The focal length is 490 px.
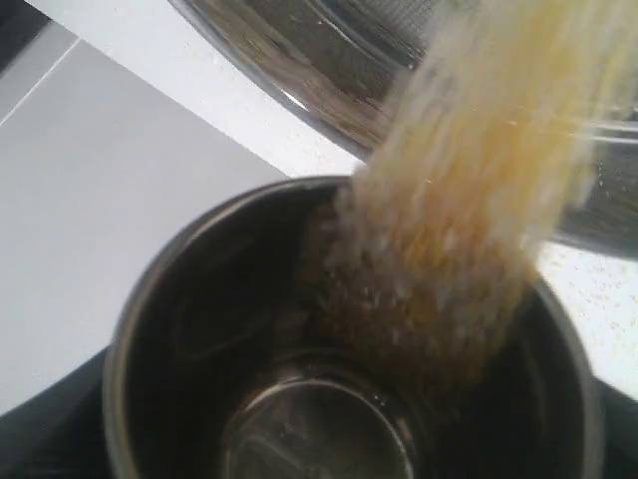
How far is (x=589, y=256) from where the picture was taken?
0.27 meters

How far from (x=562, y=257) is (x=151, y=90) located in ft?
2.70

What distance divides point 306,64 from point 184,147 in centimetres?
76.2

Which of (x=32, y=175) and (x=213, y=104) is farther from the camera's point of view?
(x=32, y=175)

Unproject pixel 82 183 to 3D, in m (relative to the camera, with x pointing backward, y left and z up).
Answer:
(-0.869, 0.413, 0.060)

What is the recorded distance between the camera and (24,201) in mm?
849

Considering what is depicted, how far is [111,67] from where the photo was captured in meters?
0.92

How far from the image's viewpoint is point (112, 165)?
2.897 feet

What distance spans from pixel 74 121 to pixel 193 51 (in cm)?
65.3

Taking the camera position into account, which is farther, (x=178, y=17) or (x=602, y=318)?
(x=602, y=318)

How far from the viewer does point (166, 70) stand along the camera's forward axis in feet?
1.34

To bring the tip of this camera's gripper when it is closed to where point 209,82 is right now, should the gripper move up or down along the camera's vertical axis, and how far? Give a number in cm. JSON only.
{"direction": "up", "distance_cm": 13.5}

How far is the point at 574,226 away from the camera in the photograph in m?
0.15

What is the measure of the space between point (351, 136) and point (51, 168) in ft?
2.73

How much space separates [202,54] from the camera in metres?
0.34

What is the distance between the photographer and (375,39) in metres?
0.19

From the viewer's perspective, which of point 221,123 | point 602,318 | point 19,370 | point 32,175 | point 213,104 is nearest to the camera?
point 602,318

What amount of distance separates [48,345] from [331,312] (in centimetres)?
85.0

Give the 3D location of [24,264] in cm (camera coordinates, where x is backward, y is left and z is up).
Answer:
(-83.0, 49.0, -7.9)

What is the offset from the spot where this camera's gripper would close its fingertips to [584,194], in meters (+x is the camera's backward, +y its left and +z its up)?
(-0.032, -0.080, 0.039)

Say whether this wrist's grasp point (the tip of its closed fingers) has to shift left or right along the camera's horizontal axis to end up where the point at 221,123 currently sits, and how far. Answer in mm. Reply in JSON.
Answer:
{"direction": "left", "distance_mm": 89}

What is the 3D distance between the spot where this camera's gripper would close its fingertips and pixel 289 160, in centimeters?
32.0

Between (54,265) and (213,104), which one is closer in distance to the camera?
(213,104)

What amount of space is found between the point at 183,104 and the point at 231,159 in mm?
455

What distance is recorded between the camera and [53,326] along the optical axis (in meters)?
0.82

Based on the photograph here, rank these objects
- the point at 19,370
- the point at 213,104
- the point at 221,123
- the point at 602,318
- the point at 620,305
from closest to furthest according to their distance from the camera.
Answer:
the point at 620,305 → the point at 602,318 → the point at 213,104 → the point at 221,123 → the point at 19,370

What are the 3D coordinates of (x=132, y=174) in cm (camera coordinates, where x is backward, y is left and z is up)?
(-88.5, 33.3, 7.8)
